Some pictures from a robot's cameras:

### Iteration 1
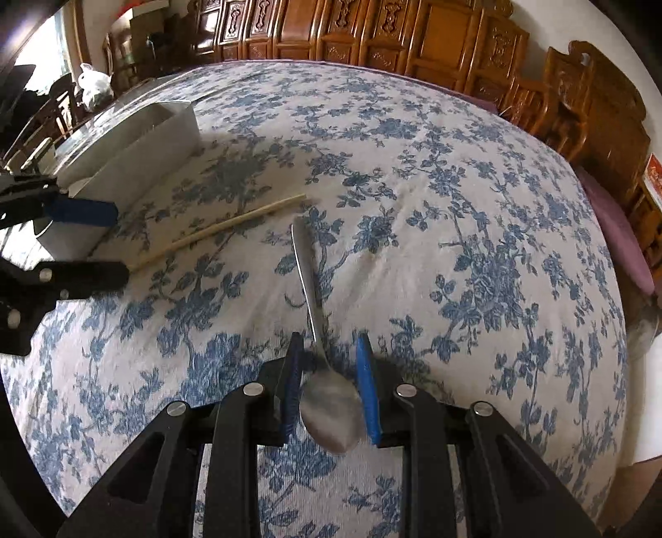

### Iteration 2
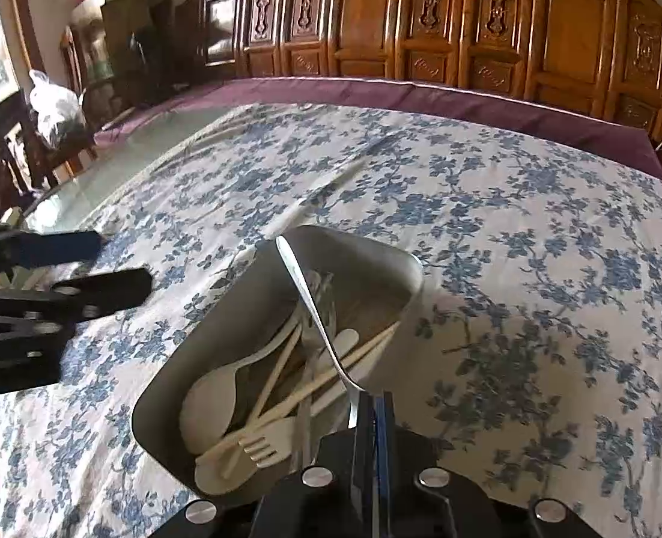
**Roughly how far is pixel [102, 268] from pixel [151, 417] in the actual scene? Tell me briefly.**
Somewhere around 28.4 cm.

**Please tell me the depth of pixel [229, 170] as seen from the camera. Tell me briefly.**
I'd say 52.4 cm.

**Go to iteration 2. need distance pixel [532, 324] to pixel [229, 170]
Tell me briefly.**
Just about 44.9 cm.

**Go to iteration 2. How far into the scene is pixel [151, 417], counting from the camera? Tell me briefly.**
Pixel [151, 417] sits about 20.8 cm away.

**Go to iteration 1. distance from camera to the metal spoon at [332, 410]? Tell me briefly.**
Close to 11.3 cm.

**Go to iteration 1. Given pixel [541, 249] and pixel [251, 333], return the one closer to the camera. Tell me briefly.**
Going with pixel [251, 333].

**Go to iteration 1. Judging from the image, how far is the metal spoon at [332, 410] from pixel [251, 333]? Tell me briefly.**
Around 6.0 cm, point to point.

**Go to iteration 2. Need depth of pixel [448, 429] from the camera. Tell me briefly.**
21.7 cm from the camera.

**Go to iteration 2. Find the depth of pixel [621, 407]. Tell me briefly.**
19.8 cm or so.

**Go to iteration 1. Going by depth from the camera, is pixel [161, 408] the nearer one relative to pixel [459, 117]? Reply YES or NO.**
YES

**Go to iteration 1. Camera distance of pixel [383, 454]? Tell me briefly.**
Somewhere near 10.2 cm.

